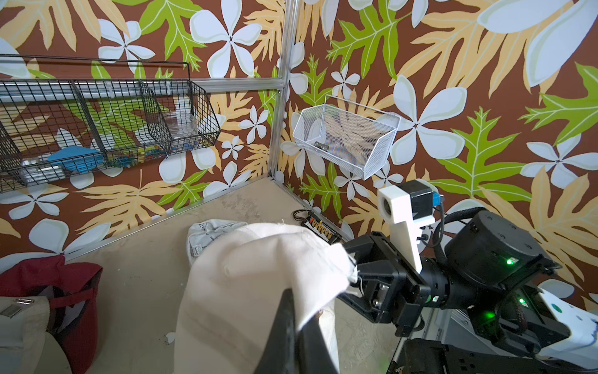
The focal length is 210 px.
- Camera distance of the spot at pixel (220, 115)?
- 70.3 cm
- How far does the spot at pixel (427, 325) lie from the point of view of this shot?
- 57.8 cm
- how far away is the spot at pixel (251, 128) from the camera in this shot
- 83.0 cm
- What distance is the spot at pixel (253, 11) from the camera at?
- 61.6 cm
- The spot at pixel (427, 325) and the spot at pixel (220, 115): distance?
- 85.8 cm
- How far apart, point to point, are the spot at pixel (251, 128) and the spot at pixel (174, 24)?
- 38.2 cm
